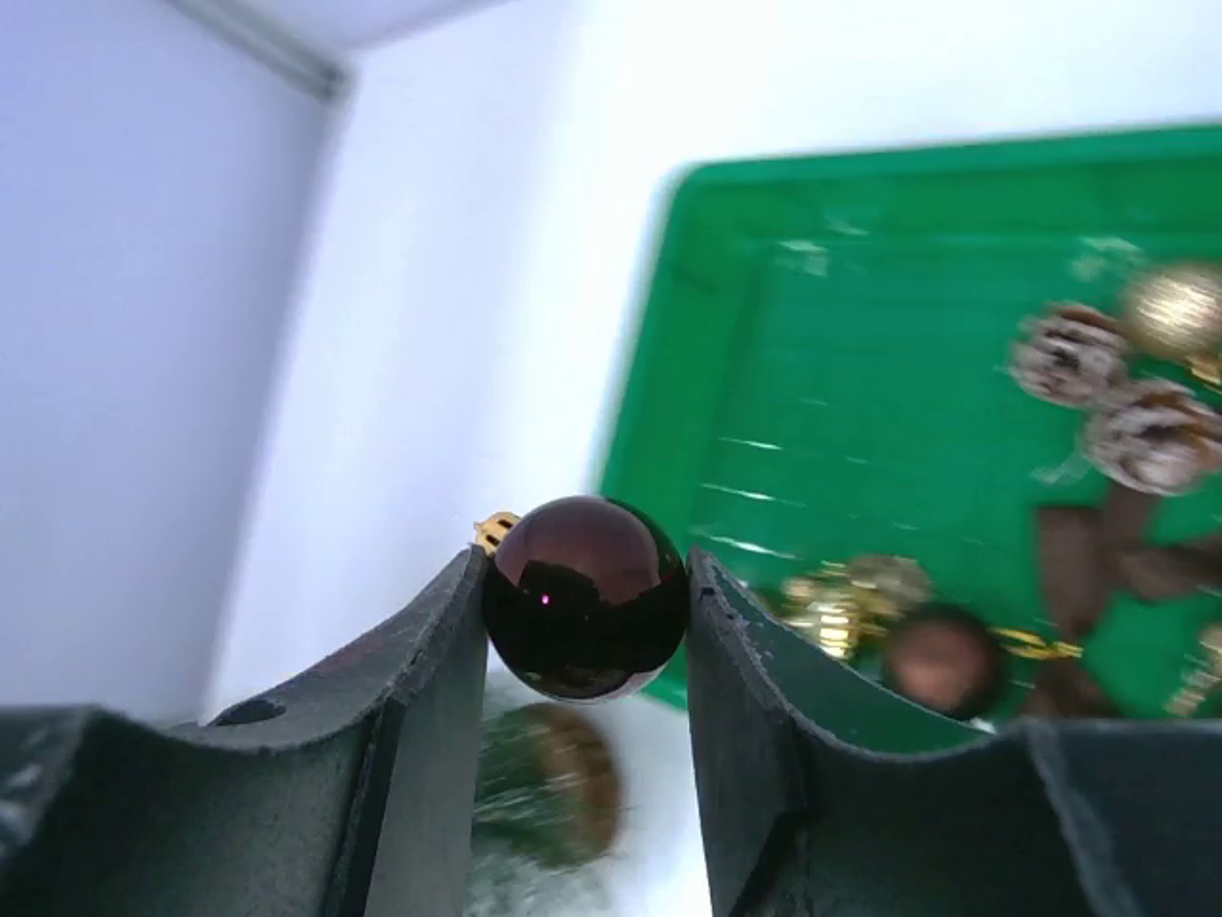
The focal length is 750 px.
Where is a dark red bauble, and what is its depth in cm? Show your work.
Position in the image: (587, 581)
Edges: (586, 497), (586, 702)
Apparent span = 702 - 497 = 205 px
Real span ≈ 3.5 cm
Depth = focal length · real span / apparent span = 750 · 3.5 / 205 = 12.8 cm
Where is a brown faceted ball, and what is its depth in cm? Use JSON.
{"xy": [944, 660], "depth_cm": 28.1}
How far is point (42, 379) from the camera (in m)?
0.578
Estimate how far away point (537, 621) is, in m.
0.122
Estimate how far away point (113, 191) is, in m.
0.602
